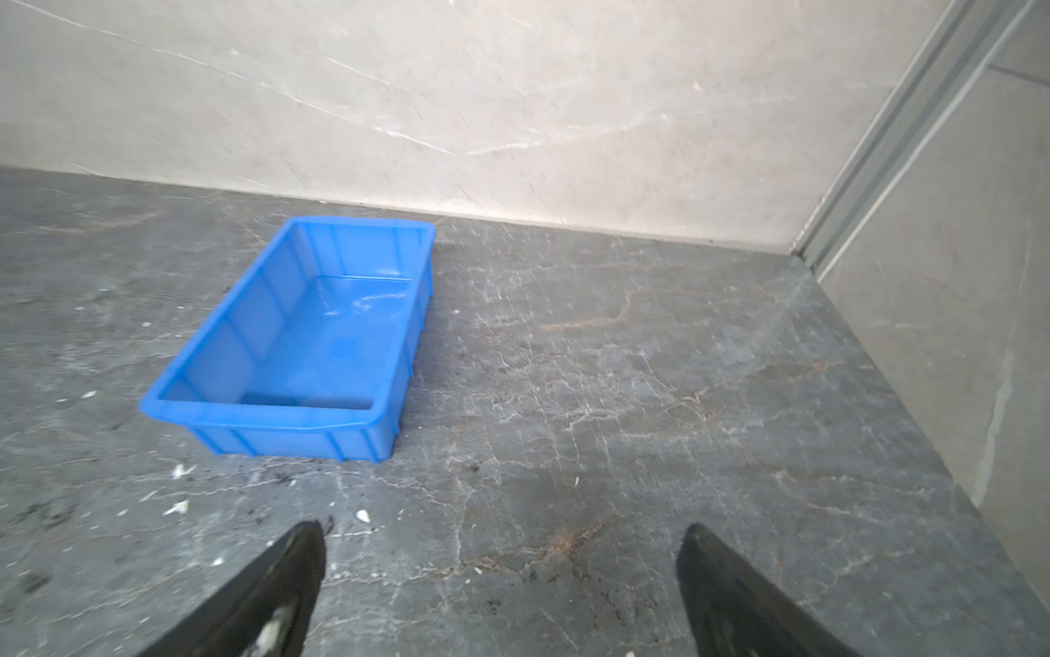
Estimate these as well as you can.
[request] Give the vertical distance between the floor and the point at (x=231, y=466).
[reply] 0.0 in
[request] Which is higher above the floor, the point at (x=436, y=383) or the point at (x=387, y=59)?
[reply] the point at (x=387, y=59)
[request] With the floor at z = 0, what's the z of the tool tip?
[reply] 5.3 in
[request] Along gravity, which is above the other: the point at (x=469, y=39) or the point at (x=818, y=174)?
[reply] the point at (x=469, y=39)
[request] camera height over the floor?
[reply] 9.3 in
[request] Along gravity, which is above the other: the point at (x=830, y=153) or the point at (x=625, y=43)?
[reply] the point at (x=625, y=43)
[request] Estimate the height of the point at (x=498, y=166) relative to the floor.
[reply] 1.8 in
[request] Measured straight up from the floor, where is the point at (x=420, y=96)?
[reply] 4.4 in
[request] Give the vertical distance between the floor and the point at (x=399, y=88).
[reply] 4.6 in
